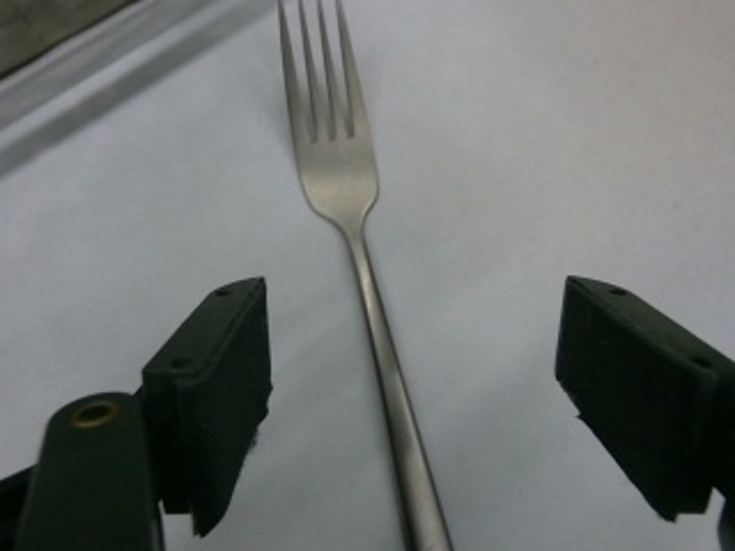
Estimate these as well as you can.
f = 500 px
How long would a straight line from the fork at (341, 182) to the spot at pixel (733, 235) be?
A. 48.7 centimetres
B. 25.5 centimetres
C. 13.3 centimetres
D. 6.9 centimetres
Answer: C
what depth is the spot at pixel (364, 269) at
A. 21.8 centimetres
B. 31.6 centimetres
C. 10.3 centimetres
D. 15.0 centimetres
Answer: D
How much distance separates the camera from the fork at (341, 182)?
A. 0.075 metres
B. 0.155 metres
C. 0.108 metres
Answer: B
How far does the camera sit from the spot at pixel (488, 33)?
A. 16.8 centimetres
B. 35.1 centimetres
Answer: A
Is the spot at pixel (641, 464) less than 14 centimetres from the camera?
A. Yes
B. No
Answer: A
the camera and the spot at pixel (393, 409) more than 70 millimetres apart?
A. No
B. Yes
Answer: B
